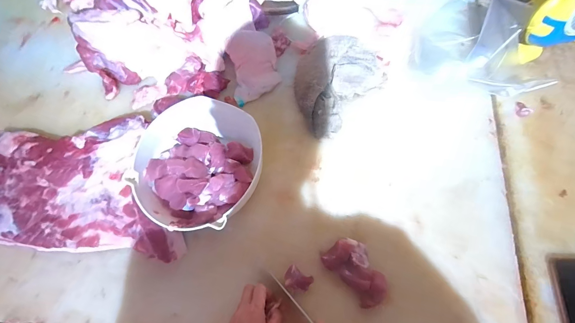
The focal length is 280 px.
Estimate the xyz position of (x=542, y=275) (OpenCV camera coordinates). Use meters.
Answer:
(0.427, 0.191, 0.463)

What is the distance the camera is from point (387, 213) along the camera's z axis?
1.685 ft

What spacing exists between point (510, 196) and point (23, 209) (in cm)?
91.2

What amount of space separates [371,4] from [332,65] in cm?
24.0

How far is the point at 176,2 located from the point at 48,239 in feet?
1.769

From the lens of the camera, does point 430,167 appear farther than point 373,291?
Yes

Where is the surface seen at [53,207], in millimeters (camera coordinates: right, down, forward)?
(-434, 85, 514)

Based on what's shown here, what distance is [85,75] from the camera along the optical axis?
626 mm

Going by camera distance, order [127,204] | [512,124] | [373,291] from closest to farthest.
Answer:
[373,291] < [127,204] < [512,124]

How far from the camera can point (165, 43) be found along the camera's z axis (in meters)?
0.591

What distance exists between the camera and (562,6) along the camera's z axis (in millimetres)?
477

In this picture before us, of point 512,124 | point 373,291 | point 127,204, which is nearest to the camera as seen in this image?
point 373,291

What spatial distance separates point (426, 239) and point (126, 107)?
2.205ft

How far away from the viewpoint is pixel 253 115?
0.588 m

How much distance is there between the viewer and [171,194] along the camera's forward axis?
48.5cm

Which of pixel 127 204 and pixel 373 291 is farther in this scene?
pixel 127 204

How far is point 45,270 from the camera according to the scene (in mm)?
513

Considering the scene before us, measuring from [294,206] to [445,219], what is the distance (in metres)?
0.281

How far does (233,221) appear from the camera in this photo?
522 millimetres

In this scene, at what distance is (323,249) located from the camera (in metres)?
0.494

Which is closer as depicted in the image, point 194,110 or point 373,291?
point 373,291

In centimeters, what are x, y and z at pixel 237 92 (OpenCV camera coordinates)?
(-10.9, -15.1, 60.5)

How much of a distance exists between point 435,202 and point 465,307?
17.7 cm
